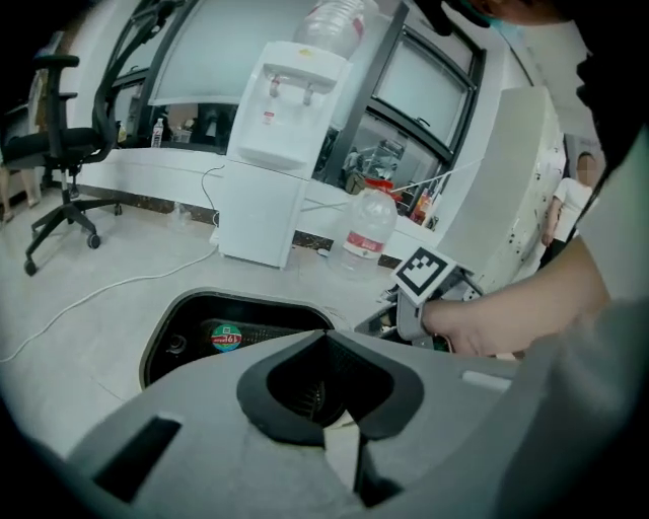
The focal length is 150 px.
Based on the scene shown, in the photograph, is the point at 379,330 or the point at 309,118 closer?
the point at 379,330

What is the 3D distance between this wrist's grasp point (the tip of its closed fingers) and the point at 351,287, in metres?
0.663

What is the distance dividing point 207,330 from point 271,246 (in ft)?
1.362

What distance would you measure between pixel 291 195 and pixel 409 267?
0.453m

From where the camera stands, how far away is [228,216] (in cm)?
51.9

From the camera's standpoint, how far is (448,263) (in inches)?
5.62

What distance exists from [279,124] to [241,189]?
0.254 m

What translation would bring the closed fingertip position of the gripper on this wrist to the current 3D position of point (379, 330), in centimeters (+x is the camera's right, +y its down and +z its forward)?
(7.1, 5.4, 8.7)

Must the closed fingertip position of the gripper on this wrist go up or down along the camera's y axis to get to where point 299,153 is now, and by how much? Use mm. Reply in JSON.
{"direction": "up", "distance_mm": 390}

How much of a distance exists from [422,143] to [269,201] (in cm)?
130.7

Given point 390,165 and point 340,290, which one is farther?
point 390,165

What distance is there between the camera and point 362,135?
91.2 centimetres

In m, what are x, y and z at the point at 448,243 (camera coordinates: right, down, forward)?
(0.983, -0.093, 1.012)

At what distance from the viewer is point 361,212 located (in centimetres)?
66.2

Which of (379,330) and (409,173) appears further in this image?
(409,173)

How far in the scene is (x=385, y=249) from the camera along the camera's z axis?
103.4 centimetres

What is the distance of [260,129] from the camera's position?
396 mm

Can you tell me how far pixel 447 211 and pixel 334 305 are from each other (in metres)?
1.143

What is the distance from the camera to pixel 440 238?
1072 millimetres

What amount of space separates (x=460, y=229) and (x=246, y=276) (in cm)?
141.6

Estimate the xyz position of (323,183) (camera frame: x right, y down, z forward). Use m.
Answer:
(-0.001, -0.506, 1.020)

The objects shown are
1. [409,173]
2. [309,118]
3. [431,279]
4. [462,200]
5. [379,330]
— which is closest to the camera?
[431,279]

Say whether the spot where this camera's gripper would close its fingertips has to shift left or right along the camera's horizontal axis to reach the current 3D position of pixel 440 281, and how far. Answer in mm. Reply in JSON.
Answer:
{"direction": "right", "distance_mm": 117}

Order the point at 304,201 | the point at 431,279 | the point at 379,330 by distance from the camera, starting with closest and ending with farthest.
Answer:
the point at 431,279, the point at 379,330, the point at 304,201

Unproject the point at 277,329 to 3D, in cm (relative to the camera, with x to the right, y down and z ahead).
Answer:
(-9.4, 15.0, 28.4)

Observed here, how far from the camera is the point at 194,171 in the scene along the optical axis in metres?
0.624

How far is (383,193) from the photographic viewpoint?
0.648m
